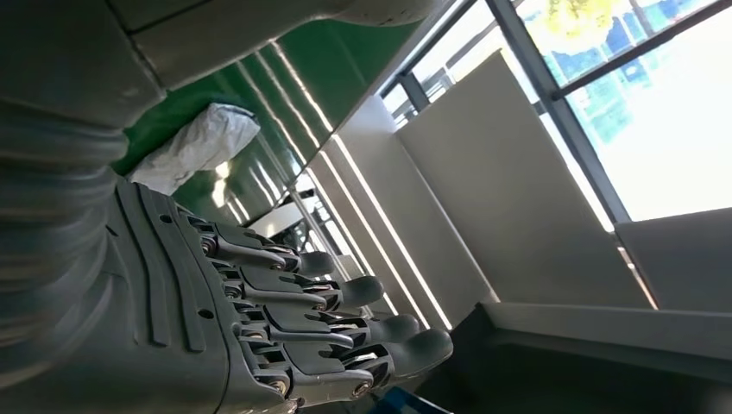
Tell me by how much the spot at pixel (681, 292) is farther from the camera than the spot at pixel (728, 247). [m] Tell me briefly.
It's 0.35 m farther away.

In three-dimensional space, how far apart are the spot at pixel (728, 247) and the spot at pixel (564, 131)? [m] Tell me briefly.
Roughly 1.13 m in a straight line.

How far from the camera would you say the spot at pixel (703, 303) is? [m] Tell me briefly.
The depth is 2.40 m.

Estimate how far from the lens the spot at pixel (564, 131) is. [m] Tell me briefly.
Its depth is about 2.58 m.

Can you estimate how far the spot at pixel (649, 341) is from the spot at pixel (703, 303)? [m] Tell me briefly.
The distance is about 0.51 m.

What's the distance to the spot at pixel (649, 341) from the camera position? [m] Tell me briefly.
The spot at pixel (649, 341) sits about 2.73 m away.

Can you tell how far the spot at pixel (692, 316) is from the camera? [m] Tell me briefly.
Its depth is about 2.38 m.

